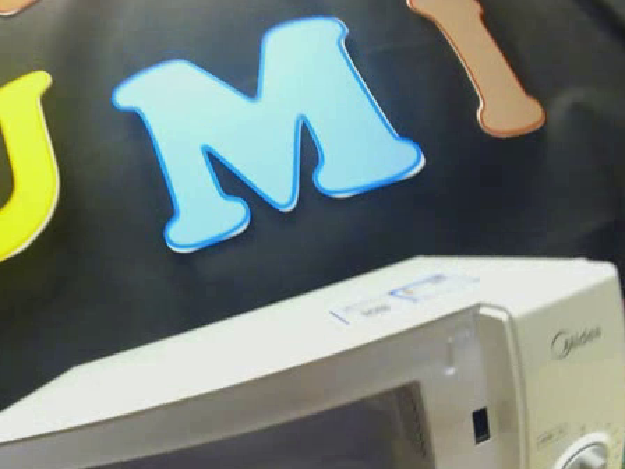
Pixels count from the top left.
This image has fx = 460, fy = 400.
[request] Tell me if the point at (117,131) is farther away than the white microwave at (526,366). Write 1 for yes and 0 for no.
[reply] 1
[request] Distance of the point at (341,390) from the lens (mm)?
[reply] Looks like 174 millimetres.
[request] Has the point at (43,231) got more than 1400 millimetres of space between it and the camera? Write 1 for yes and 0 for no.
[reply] 0
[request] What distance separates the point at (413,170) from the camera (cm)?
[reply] That's 58.8 centimetres.
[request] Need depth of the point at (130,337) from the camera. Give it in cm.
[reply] It's roughly 54.0 centimetres from the lens.
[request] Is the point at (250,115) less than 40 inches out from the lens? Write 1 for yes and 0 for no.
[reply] 1
